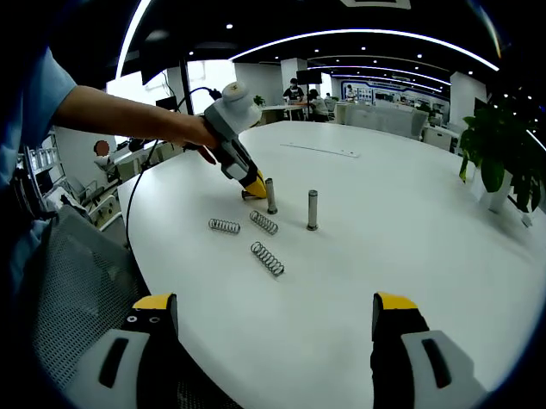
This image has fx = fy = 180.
Camera distance of point column 292, row 195?
338 millimeters

am i right that point column 191, row 328 is further from camera than point column 349, row 96
Write 1 for yes and 0 for no.
0

Pick the farther one: point column 214, row 82 or point column 369, row 159.
Point column 214, row 82

Of point column 269, row 72 and point column 310, row 207, which is a longer way from the camera?
Point column 269, row 72

how far is point column 292, row 195 from point column 369, row 159 in real life
307 millimeters

